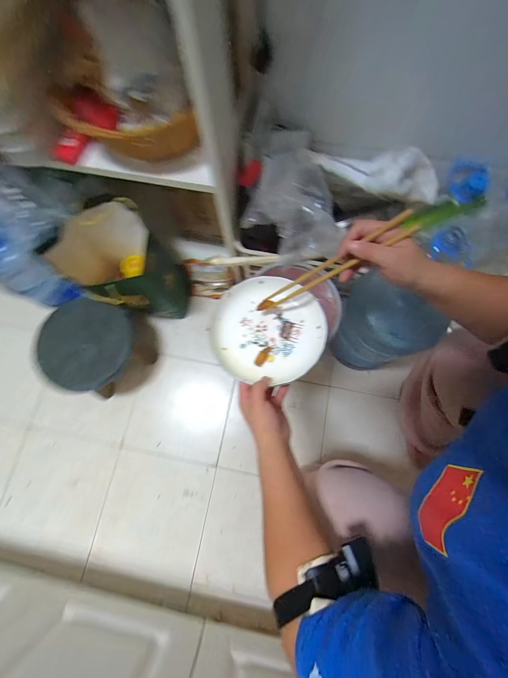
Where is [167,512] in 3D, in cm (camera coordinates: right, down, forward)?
(-24.5, 49.5, 76.9)

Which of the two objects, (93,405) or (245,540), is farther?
(93,405)

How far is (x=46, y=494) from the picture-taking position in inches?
30.32

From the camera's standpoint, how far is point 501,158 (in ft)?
1.986

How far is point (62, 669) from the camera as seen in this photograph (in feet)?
1.559

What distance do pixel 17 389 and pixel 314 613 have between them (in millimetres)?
1061

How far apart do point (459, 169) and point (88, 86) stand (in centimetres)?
81.1

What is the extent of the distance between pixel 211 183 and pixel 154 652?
0.945 meters

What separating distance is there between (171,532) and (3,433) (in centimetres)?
61.7

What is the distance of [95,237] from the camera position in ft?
2.461

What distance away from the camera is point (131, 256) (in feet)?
2.708

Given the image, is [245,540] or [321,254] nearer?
[321,254]

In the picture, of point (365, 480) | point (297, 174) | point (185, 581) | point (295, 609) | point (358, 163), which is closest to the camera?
point (295, 609)

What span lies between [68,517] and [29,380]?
452mm

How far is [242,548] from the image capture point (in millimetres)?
736

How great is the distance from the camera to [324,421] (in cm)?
84.5

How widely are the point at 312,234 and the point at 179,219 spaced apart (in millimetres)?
467

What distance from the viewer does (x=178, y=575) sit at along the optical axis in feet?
2.405

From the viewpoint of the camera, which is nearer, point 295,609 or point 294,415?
point 295,609

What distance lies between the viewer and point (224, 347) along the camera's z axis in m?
0.449

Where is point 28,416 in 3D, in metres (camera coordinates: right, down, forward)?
(-0.729, 0.250, 0.881)

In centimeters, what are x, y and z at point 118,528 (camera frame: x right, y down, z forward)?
(-37.6, 52.5, 74.9)

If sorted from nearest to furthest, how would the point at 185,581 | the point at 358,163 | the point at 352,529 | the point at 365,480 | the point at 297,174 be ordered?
the point at 352,529 < the point at 365,480 < the point at 358,163 < the point at 297,174 < the point at 185,581
